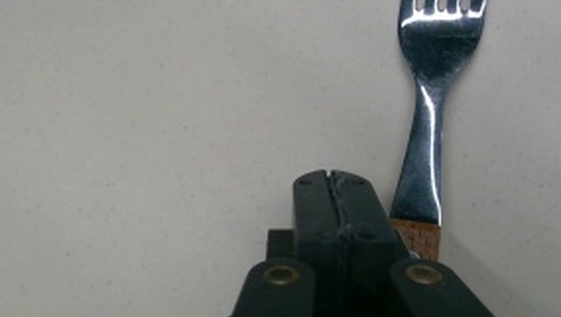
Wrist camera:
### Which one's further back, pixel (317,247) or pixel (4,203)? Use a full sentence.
Depth comparison of pixel (317,247) and pixel (4,203): the farther is pixel (4,203).

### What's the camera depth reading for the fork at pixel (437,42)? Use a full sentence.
The distance from the camera to the fork at pixel (437,42) is 0.125 m.

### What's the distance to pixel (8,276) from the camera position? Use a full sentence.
The range from the camera to pixel (8,276) is 0.137 m.

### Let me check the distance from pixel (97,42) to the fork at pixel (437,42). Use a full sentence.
The vector from pixel (97,42) to the fork at pixel (437,42) has a length of 0.116 m.

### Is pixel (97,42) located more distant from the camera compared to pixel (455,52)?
yes

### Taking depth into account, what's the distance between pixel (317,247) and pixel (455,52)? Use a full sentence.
A straight line from pixel (317,247) to pixel (455,52) would be 0.081 m long.

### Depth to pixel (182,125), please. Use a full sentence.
From where the picture was taken, pixel (182,125) is about 0.138 m away.

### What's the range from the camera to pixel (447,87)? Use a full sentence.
Pixel (447,87) is at a depth of 0.121 m.

